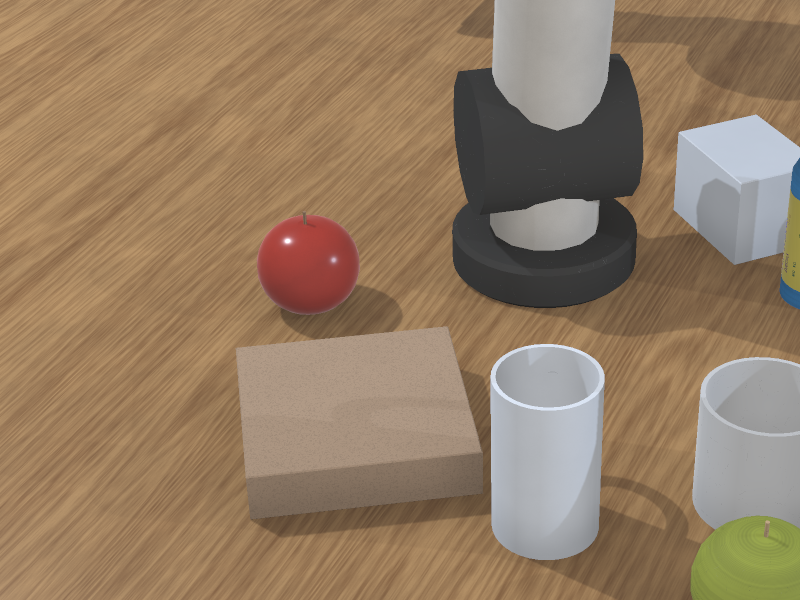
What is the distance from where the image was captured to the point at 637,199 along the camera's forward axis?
4.512ft

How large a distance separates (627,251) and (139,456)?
40.3 cm

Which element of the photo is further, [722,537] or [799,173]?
[799,173]

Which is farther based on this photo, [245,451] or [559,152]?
[559,152]

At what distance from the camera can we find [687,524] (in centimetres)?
103.0

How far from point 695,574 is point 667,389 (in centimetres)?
24.4

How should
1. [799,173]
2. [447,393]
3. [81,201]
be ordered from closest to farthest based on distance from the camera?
[447,393], [799,173], [81,201]

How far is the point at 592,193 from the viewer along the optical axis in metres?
1.22

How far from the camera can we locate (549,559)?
1.01 m

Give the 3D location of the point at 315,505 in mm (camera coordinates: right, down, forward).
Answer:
(-54, 131, 1049)

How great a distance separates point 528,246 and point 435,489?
0.26 meters

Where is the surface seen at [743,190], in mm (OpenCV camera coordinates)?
(261, -83, 1247)

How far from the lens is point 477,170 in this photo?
1210 millimetres

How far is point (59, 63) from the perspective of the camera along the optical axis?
1646 millimetres

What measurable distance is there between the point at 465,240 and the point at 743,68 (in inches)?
18.08

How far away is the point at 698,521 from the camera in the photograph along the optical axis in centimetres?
103.2

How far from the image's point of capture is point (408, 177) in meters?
1.42
